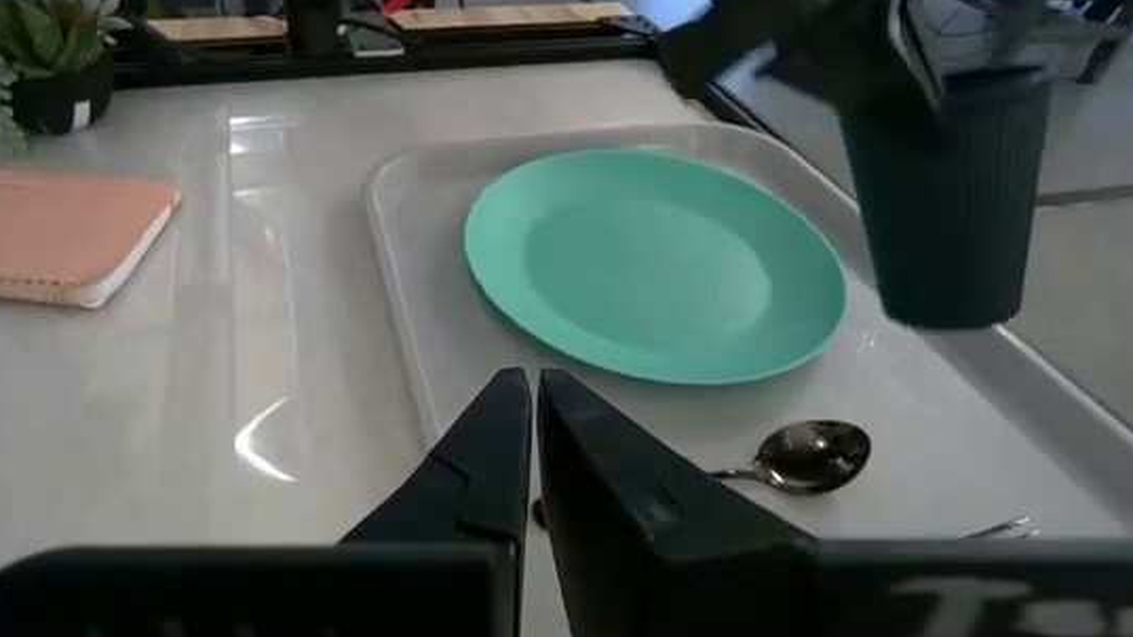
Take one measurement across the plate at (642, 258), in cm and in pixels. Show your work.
Actual size ~ 23.9 cm
Edges: (470, 209), (837, 322)
Size in the image = sqrt((837 - 470)**2 + (322 - 209)**2) = 384 px
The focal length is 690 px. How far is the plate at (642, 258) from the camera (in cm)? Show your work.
Depth = focal length * actual size / size in the image = 690 * 23.9 / 384 = 42.9 cm
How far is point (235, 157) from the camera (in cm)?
54.7
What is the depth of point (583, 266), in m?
0.455
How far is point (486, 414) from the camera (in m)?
0.087
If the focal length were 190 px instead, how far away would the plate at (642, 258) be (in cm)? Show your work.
Depth = focal length * actual size / size in the image = 190 * 23.9 / 384 = 11.8 cm
